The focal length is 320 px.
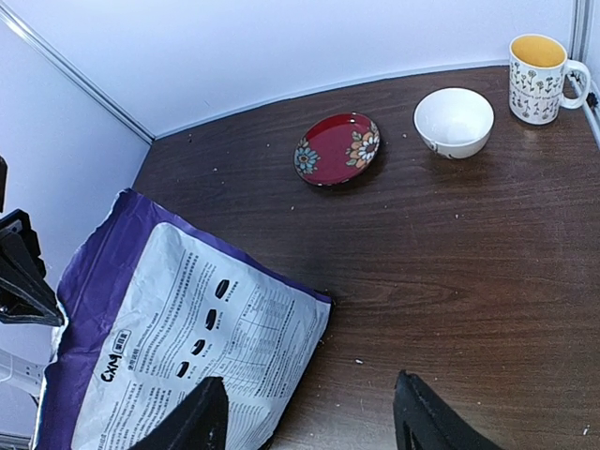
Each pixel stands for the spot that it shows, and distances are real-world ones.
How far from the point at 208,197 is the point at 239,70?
0.302m

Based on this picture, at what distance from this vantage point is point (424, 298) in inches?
14.83

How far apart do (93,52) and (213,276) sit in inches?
31.70

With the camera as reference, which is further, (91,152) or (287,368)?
(91,152)

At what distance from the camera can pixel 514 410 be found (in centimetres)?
26.4

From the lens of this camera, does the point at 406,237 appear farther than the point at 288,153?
No

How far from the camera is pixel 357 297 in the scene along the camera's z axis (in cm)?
41.8

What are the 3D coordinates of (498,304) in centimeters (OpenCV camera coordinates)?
(23.6, 9.9, 33.0)

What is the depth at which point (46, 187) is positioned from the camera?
654 millimetres

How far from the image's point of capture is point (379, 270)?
42.2 cm

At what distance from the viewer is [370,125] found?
0.521 meters

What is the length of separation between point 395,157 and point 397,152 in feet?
0.035

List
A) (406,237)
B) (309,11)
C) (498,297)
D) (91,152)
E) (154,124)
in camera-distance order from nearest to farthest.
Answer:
(498,297) → (406,237) → (309,11) → (91,152) → (154,124)

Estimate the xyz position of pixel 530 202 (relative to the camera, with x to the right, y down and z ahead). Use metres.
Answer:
(0.308, -0.027, 0.359)

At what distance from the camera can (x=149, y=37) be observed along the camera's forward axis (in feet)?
1.960

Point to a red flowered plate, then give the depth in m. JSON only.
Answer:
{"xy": [337, 148], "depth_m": 0.544}

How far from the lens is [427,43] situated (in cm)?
51.2

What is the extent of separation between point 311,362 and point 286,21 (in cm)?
59.8
